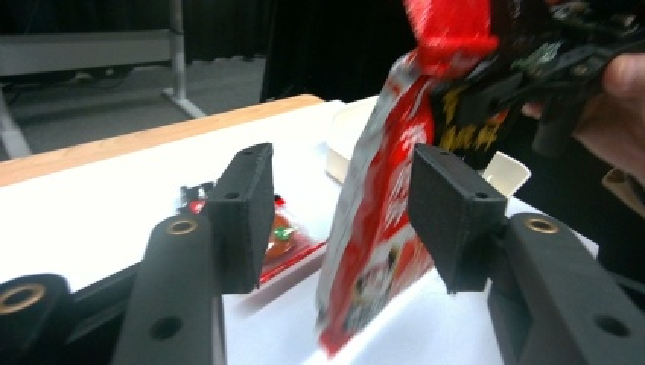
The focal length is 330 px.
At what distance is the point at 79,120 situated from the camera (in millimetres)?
1570

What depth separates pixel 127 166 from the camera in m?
0.402

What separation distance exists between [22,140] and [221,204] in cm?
174.9

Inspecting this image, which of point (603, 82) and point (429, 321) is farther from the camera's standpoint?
point (429, 321)

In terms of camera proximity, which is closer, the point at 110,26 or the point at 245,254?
the point at 245,254

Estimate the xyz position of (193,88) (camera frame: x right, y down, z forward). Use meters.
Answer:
(-0.806, -0.590, 2.065)

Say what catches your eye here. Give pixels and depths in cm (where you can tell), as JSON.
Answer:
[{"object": "cream tray", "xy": [353, 136]}, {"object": "orange snack pack", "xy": [285, 241], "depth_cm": 33.3}]

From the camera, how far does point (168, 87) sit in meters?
2.014

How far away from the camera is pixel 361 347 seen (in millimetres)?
283

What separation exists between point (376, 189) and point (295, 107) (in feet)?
1.766

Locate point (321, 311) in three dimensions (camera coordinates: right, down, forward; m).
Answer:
(0.000, 0.076, 0.197)

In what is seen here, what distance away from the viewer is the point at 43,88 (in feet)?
5.621

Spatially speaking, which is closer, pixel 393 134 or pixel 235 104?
pixel 393 134

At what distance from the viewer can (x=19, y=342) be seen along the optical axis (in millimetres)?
49

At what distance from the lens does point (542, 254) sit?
6.3 centimetres

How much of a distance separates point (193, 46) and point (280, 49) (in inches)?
45.66

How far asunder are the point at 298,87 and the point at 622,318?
1.560 meters

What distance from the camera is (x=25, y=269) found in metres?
0.275
